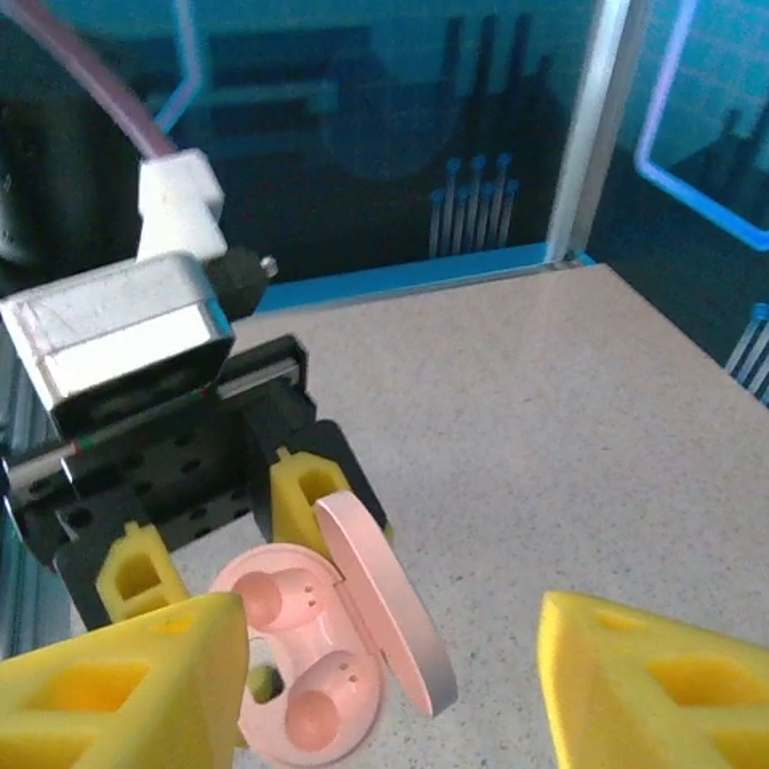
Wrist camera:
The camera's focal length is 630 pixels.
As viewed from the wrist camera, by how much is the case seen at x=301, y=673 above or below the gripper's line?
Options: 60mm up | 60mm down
60mm down
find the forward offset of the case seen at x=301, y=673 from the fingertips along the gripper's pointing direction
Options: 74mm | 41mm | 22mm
41mm
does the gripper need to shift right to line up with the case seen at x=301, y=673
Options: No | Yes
No
